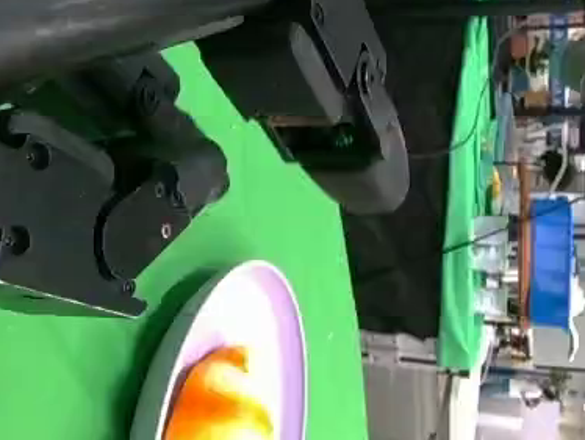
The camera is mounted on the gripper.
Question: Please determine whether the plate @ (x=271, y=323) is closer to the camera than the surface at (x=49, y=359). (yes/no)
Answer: No.

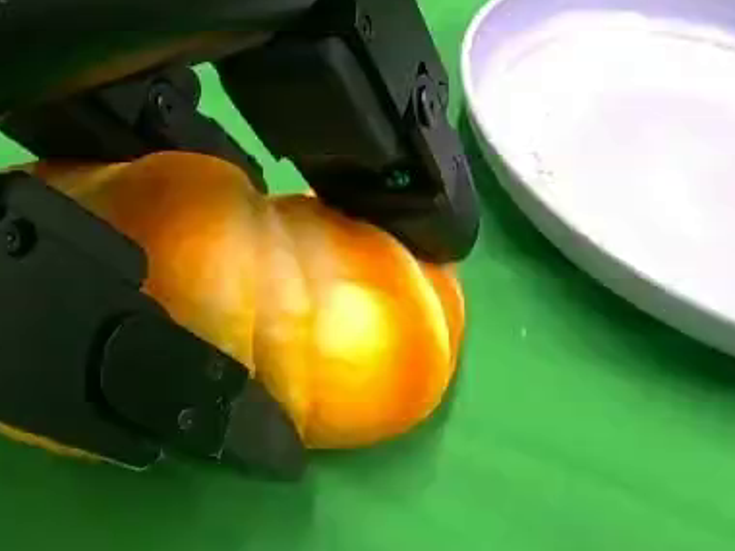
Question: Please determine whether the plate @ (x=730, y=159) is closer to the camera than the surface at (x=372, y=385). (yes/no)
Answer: No.

